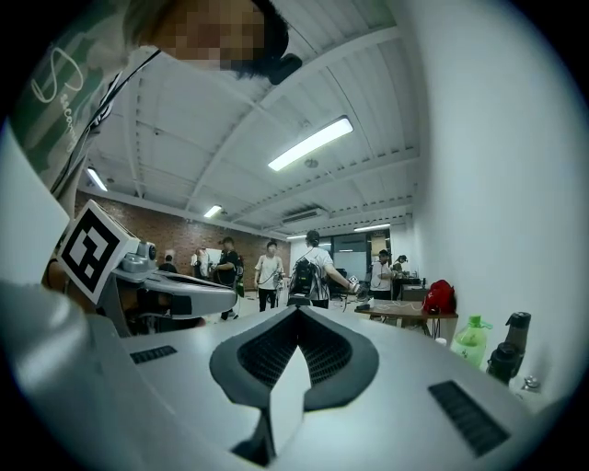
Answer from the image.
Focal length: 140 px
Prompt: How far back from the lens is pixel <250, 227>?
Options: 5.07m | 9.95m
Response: 5.07m

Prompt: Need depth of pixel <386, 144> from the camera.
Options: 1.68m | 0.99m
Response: 1.68m

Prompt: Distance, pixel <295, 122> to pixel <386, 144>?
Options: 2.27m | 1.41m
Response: 1.41m

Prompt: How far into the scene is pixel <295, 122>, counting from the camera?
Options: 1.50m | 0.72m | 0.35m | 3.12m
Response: 1.50m

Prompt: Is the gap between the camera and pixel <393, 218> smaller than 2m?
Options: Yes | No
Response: No

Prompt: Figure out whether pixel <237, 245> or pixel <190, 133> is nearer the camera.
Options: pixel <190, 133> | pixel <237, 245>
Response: pixel <190, 133>

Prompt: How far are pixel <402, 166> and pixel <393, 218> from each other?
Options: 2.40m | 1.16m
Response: 2.40m

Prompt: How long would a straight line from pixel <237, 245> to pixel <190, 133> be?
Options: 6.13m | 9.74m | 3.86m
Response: 3.86m

